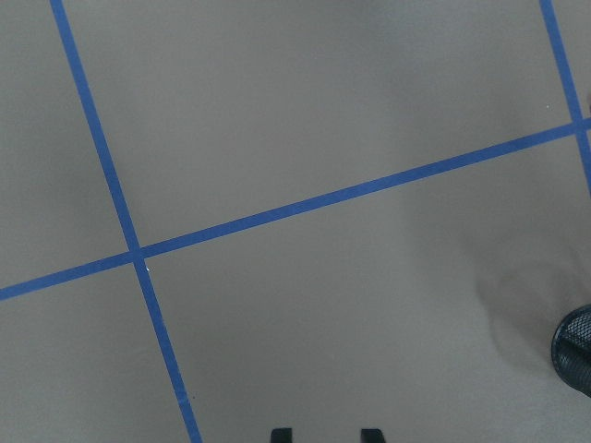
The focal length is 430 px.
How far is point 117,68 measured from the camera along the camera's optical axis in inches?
14.37

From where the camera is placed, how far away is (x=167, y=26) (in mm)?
363

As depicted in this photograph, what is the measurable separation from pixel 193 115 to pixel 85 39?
111mm

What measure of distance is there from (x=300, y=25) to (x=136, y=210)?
21.3cm

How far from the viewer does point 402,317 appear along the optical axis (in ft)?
1.251

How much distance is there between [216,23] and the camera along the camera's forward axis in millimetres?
363

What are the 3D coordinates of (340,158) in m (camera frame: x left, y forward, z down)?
(-0.039, 0.372, -0.056)

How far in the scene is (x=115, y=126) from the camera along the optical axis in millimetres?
369

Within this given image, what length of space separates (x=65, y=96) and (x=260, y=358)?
0.933ft

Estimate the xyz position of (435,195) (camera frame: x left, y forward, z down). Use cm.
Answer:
(-12.2, 37.4, -2.5)

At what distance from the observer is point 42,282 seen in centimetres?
37.7

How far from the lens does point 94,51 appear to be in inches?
14.33

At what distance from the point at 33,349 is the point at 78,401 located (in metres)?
0.062

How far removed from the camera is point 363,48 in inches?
14.38

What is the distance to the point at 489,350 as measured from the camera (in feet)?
1.258

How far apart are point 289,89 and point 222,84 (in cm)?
5.8

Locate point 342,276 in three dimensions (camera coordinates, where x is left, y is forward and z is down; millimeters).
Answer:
(-41, 379, 47)

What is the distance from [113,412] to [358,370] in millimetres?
225
